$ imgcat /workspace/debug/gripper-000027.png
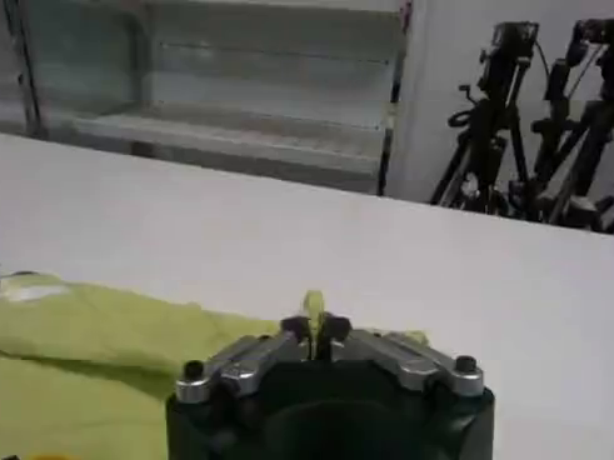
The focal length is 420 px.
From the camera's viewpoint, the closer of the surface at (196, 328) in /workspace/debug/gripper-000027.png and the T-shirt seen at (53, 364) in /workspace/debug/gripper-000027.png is the T-shirt seen at (53, 364) in /workspace/debug/gripper-000027.png.
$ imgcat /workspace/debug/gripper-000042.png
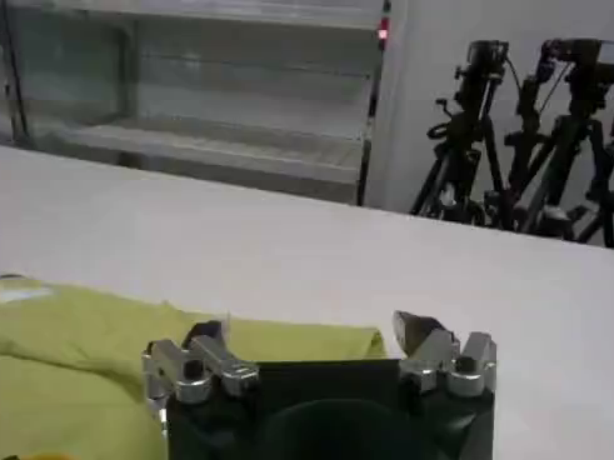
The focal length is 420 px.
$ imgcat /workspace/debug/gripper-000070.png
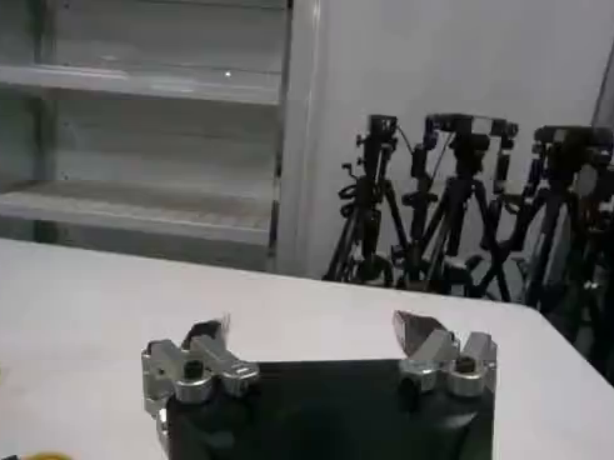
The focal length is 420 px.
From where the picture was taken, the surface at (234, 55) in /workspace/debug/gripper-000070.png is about 140.2 cm away.
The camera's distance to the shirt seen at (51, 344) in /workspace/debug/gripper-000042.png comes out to 28.2 cm.
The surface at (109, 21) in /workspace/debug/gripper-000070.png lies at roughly 141.2 cm from the camera.
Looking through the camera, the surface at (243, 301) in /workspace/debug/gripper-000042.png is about 35.3 cm away.
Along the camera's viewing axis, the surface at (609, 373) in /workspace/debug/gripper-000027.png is 27.9 cm out.
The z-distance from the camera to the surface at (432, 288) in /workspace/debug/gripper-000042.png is 40.2 cm.
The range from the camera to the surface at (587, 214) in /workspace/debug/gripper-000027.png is 110.0 cm.
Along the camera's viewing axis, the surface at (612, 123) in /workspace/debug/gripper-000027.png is 99.9 cm out.
